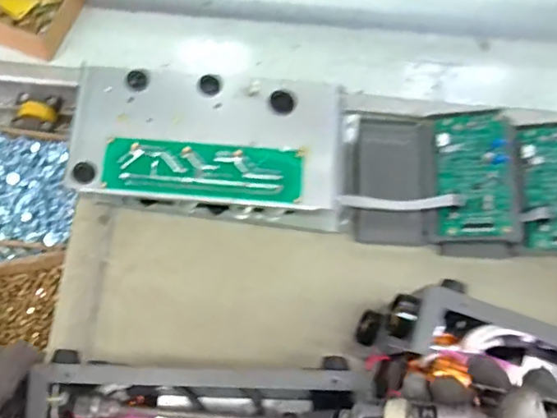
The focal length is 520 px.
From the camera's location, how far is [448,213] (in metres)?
0.602

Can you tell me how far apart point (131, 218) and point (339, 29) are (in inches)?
14.26

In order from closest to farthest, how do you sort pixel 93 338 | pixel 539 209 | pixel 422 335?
pixel 422 335 → pixel 93 338 → pixel 539 209

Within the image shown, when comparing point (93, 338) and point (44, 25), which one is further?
point (44, 25)

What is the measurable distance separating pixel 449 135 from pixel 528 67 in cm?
19.3

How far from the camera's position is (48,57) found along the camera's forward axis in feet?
2.171

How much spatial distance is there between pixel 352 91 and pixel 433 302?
0.335 meters

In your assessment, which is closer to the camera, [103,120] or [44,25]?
[103,120]

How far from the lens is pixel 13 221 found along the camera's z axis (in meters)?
0.623

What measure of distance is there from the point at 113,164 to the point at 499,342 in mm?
401

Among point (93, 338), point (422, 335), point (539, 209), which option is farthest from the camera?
point (539, 209)

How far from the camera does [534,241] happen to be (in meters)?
0.602

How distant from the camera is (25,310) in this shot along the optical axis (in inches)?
23.78

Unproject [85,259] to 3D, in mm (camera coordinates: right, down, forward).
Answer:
(-222, 58, 570)

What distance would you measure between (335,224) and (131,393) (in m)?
0.297

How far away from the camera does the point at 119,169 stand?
21.43 inches

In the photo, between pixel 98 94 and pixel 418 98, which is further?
pixel 418 98

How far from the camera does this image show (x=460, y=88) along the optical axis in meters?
0.710

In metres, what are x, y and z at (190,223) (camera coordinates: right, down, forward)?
(-0.103, 0.018, 0.587)

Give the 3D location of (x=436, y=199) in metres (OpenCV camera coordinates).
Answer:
(0.162, -0.006, 0.592)

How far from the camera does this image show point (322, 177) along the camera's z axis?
573 mm

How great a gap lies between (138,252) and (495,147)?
399 mm

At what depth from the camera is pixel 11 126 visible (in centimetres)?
65.4
